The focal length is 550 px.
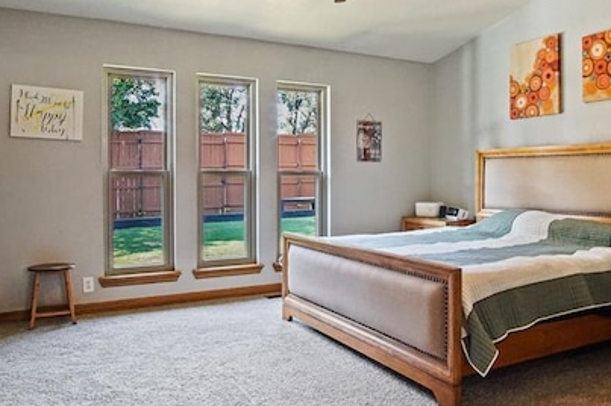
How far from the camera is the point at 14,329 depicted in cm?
420

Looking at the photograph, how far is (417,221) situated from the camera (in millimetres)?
5659

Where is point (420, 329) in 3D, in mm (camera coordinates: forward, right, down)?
(2761, 589, 643)

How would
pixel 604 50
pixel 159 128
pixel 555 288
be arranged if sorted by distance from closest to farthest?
pixel 555 288 → pixel 604 50 → pixel 159 128

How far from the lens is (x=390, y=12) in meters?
4.79

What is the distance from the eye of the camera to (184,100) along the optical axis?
496 centimetres

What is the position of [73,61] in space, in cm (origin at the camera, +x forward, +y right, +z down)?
(457, -187, -115)

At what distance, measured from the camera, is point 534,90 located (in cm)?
478

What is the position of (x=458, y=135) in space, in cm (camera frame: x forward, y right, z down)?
(577, 165, -73)

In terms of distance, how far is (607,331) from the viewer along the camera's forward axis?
3.18m

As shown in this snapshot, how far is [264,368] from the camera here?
10.7ft

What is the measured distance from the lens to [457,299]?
101 inches

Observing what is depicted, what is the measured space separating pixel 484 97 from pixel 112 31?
3505mm

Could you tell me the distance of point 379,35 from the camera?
17.4 feet

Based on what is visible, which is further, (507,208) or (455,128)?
(455,128)

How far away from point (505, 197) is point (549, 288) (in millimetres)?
2175

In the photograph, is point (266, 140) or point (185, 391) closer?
point (185, 391)

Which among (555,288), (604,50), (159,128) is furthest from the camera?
(159,128)

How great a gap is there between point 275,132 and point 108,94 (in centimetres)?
151

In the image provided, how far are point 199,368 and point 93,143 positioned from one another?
90.3 inches

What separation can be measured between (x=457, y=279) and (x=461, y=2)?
303 cm

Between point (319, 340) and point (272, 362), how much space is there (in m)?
0.52

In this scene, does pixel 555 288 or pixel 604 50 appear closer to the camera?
pixel 555 288
